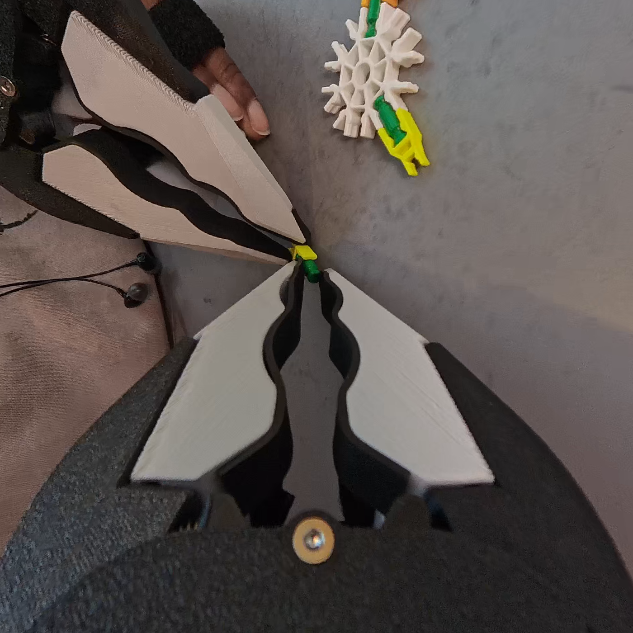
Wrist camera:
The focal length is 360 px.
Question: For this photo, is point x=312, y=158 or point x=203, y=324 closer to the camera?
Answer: point x=312, y=158

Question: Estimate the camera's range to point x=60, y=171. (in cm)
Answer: 13.8

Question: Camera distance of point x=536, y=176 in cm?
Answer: 9.5

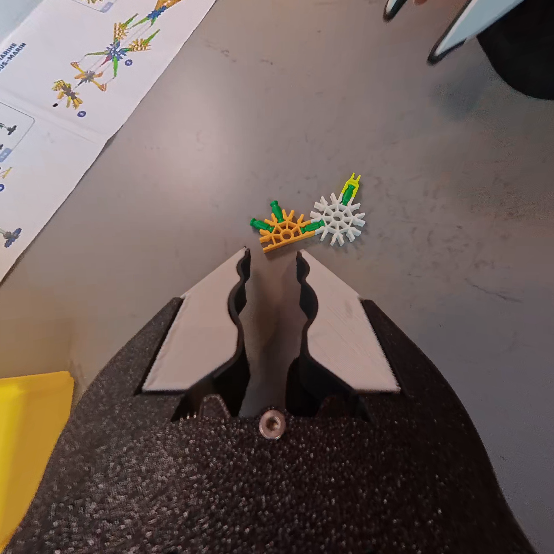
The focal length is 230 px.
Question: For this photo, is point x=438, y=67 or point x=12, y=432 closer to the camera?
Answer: point x=12, y=432

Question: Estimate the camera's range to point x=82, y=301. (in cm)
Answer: 16.0

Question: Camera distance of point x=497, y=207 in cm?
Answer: 16.7

